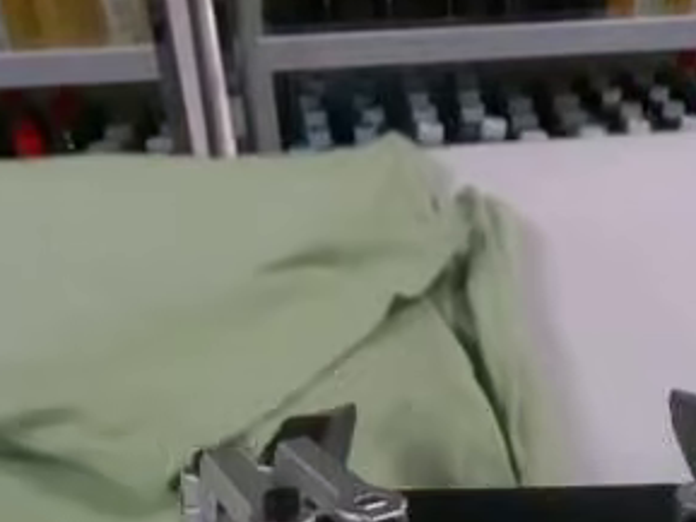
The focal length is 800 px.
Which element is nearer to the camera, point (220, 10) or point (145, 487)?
point (145, 487)

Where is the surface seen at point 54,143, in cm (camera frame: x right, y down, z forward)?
(-35.7, -14.7, 107.3)

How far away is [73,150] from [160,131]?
118mm

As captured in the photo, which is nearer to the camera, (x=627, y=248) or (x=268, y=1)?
(x=627, y=248)

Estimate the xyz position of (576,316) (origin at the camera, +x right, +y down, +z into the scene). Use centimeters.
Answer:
(9.1, 2.2, 30.7)

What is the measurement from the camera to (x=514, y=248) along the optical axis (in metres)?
0.35

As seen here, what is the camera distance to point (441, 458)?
25.2 cm

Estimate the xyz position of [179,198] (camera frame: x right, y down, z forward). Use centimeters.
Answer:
(-8.2, -3.2, 42.2)

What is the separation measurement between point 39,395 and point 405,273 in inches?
5.65

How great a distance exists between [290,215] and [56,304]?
10.9 cm

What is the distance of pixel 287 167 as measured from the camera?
0.45m

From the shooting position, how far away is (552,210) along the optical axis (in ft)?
1.26

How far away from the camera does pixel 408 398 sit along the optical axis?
0.28 meters

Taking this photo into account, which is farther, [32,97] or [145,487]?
[32,97]

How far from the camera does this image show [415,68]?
119.0cm

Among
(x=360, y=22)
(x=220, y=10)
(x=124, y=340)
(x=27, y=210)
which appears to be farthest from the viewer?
(x=360, y=22)

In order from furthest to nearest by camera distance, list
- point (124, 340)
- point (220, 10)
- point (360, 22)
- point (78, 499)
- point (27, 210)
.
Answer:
point (360, 22), point (220, 10), point (27, 210), point (124, 340), point (78, 499)

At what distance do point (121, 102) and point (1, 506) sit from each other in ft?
3.27

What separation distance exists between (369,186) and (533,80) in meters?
0.85

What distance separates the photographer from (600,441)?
0.25 metres

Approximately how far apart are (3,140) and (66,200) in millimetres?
728

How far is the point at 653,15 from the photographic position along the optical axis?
942 mm

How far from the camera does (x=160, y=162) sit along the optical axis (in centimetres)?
45.9
